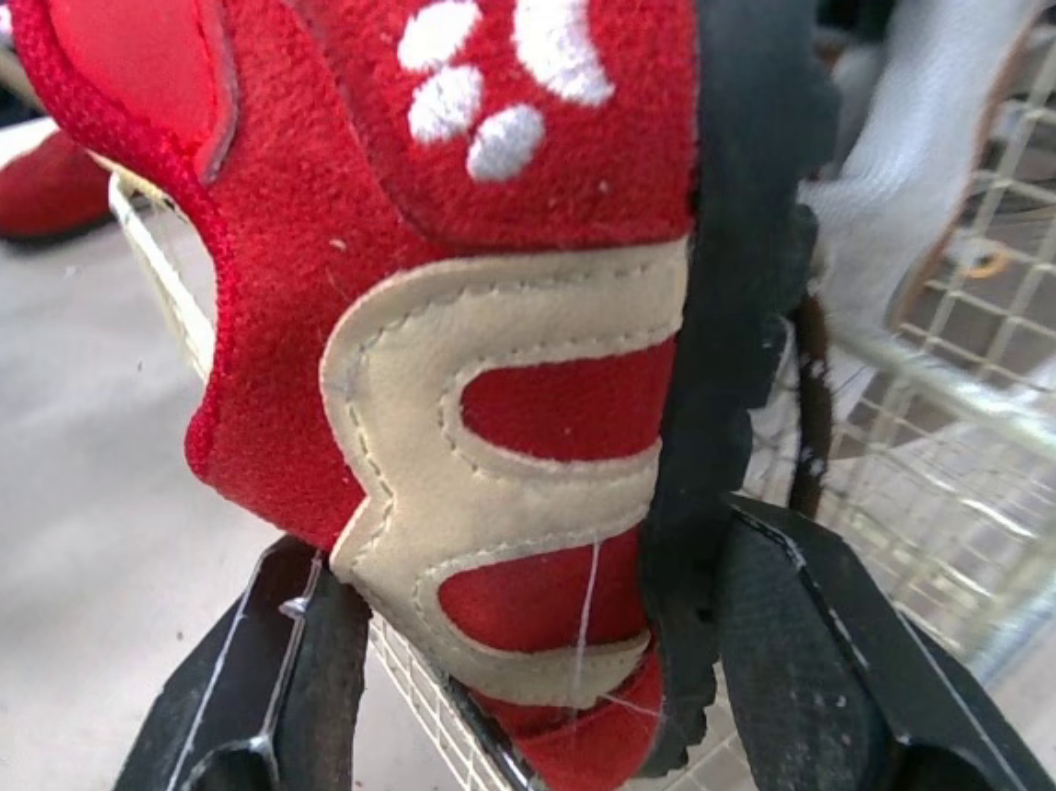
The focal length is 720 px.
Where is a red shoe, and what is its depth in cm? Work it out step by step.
Pixel: (32, 216)
Edges: (17, 156), (70, 238)
Span in pixels = sqrt((70 - 17)**2 + (238 - 156)**2) = 98 px
True span ~ 5.5 cm
Distance from the camera = focal length * true span / span in pixels = 720 * 5.5 / 98 = 40.4 cm
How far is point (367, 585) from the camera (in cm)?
8.5
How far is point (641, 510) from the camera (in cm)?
8.0
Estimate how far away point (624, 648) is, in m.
0.094
